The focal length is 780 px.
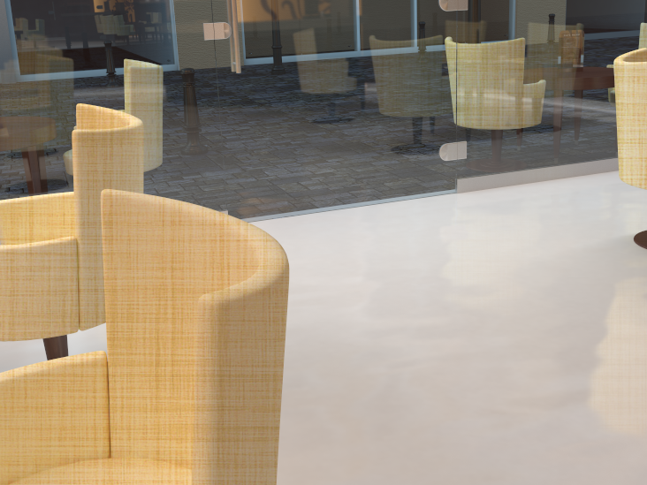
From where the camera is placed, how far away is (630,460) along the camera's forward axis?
2.38 m

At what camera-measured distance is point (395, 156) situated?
17.2ft

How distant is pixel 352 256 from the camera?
4269mm

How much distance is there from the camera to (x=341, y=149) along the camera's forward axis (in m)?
5.08

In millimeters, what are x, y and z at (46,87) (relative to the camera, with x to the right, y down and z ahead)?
(-1551, -870, 4329)

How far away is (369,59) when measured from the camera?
4973mm

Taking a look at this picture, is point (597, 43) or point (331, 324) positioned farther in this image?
point (597, 43)

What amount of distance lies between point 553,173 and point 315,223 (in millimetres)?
1946

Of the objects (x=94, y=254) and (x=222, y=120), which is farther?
(x=222, y=120)

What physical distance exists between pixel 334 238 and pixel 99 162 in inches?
91.2

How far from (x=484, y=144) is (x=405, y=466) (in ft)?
11.4

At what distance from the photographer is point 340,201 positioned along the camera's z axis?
5.18 m

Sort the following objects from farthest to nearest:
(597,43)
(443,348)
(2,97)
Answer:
(597,43), (2,97), (443,348)

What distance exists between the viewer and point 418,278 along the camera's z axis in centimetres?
391

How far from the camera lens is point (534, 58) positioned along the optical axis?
17.8 ft

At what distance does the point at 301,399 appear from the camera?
2803mm

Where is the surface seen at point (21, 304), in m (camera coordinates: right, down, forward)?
(-0.95, 0.20, 2.47)

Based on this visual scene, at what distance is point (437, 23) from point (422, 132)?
72cm

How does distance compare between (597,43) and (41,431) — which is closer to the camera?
(41,431)

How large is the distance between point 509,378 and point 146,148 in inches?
105

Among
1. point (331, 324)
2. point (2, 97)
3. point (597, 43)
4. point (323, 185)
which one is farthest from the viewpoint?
point (597, 43)

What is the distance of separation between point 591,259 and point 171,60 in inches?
102

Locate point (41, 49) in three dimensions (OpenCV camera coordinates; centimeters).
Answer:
(-156, -106, 427)
